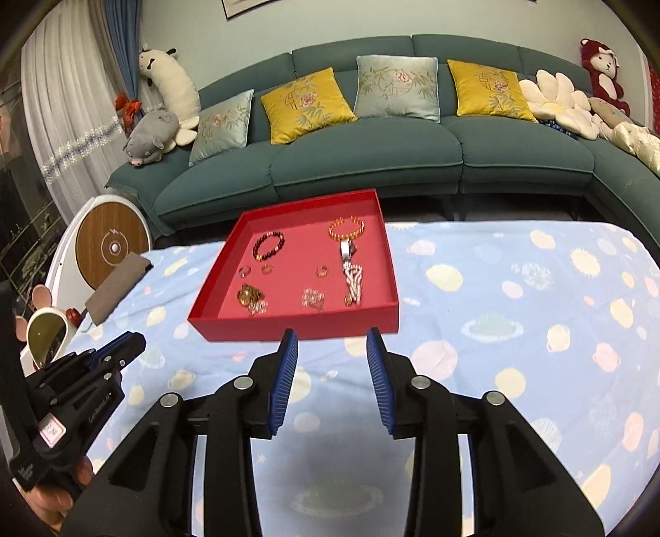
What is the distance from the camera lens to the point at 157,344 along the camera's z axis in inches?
12.04

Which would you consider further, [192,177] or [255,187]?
[192,177]

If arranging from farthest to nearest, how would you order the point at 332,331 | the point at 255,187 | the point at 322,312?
1. the point at 255,187
2. the point at 332,331
3. the point at 322,312

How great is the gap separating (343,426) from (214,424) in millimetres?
173

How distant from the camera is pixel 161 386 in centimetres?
25.0

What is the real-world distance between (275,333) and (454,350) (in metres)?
0.187

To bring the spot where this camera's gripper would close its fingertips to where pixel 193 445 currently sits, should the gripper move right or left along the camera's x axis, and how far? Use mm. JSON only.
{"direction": "left", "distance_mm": 45}

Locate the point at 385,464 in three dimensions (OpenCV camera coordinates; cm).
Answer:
(4.5, 16.0, 15.8)

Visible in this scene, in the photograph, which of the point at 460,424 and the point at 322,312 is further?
the point at 322,312

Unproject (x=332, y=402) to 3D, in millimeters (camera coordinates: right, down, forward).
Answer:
(2, 125, 212)

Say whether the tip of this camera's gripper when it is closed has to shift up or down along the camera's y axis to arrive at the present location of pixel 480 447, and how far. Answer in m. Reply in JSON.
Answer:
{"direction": "down", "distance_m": 0.016}

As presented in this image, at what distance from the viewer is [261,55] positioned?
1142 millimetres

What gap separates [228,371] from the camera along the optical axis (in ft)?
0.840

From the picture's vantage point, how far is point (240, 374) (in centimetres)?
25.0

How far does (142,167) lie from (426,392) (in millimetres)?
1499

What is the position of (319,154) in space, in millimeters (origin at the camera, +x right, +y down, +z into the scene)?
(-40, -409, 852)

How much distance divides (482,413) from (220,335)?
285 mm

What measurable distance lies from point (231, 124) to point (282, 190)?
61.3 cm

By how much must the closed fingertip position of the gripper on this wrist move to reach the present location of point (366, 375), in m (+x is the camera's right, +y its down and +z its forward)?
(0.033, 0.066, 0.096)

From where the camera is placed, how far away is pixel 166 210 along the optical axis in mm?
1046

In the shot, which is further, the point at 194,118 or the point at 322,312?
the point at 194,118

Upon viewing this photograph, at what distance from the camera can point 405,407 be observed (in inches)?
2.66

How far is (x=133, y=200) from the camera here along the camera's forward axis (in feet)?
3.292

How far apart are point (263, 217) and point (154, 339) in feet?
0.928

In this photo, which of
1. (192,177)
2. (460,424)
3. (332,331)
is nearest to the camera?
(460,424)

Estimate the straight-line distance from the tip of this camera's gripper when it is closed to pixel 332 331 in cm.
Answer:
12.7

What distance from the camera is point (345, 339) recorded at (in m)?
0.261
